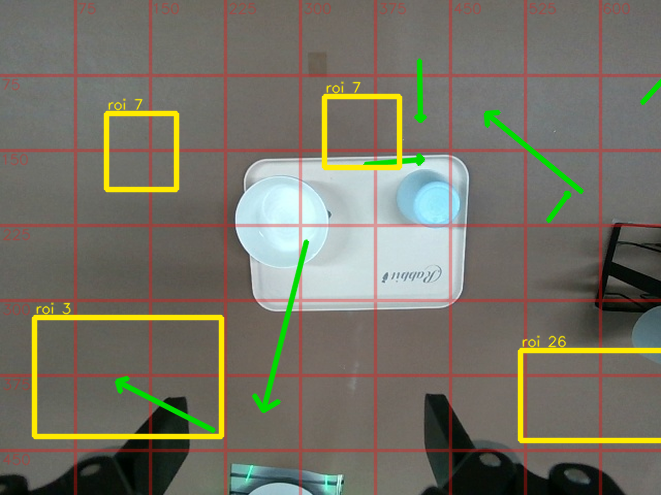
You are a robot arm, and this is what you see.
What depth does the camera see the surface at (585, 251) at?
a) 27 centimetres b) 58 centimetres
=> b) 58 centimetres
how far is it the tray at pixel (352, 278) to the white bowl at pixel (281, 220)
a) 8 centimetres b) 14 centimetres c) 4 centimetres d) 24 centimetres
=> b) 14 centimetres
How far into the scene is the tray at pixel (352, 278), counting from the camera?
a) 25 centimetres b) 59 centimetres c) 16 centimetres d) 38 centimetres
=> b) 59 centimetres
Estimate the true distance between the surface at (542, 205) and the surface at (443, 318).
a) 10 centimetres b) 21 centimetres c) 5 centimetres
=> b) 21 centimetres
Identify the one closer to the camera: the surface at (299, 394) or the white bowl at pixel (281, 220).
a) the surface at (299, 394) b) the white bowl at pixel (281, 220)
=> b) the white bowl at pixel (281, 220)
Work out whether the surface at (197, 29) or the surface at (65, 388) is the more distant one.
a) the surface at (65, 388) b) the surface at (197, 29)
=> a) the surface at (65, 388)
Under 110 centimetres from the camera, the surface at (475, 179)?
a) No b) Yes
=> b) Yes
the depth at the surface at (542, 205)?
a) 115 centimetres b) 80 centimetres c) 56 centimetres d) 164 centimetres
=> c) 56 centimetres
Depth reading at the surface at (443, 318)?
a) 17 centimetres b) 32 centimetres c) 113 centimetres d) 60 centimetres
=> d) 60 centimetres
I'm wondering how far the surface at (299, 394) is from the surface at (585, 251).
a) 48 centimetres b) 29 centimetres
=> a) 48 centimetres
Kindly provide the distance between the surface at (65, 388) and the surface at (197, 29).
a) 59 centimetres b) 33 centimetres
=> a) 59 centimetres
